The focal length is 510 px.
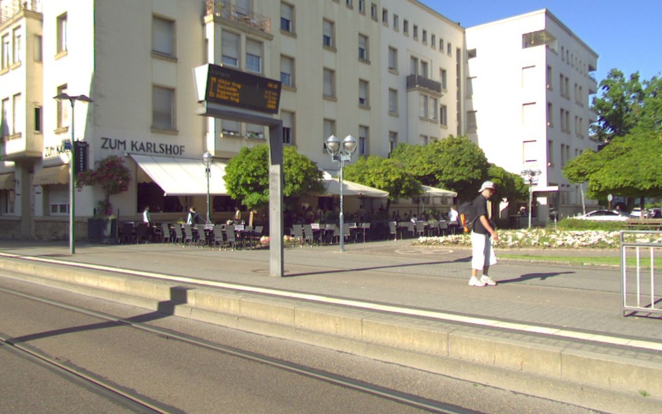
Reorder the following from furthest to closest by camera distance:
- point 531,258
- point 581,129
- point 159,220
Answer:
point 581,129 → point 159,220 → point 531,258

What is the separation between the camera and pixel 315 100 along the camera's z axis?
1302 inches

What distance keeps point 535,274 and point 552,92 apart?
41037mm

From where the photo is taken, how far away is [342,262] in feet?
43.8

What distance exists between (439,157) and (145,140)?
60.8 ft

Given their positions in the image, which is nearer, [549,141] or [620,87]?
[549,141]

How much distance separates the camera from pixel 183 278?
9148 millimetres

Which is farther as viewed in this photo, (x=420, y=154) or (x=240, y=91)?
(x=420, y=154)

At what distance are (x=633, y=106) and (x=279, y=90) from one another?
241 ft

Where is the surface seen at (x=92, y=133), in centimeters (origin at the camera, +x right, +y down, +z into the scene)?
(-1037, -308, 2197)

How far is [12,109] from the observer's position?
2597 cm

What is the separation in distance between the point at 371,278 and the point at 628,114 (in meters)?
69.1

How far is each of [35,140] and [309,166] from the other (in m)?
14.4

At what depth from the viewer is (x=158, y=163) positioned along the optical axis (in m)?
23.6

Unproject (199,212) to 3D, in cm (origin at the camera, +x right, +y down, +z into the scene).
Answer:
(-673, 27, 2612)

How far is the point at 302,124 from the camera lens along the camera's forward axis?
31995mm

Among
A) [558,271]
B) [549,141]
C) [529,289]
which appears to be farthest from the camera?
[549,141]

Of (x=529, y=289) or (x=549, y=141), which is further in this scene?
(x=549, y=141)

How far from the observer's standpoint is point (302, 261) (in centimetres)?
1373

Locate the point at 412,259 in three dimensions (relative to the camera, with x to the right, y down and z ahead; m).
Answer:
(2.42, 1.51, 15.36)

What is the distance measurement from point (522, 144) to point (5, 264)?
42967 mm

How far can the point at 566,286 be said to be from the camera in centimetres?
841

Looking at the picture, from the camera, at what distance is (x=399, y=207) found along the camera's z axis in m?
40.5
